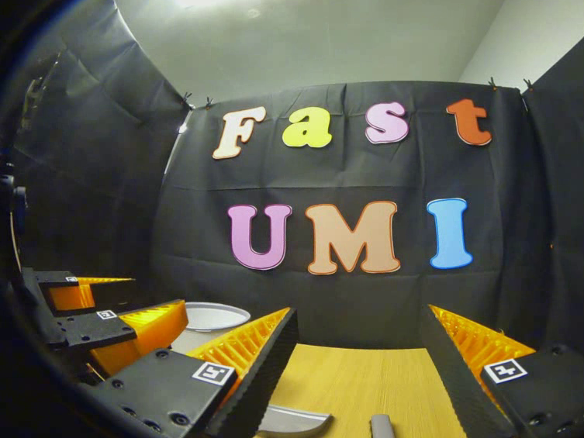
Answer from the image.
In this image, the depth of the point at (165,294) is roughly 36 inches.
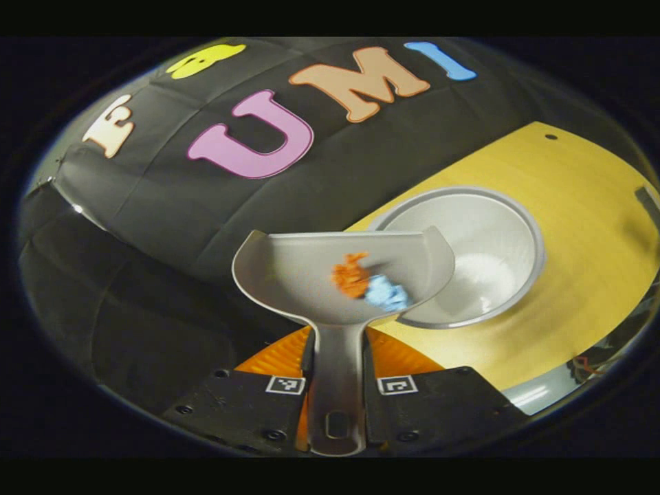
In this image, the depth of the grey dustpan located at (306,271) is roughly 7 inches.
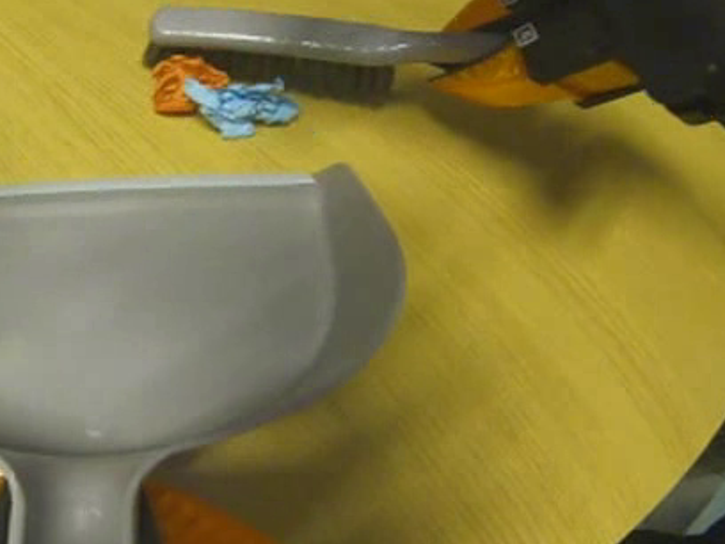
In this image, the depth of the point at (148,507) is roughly 4 inches.
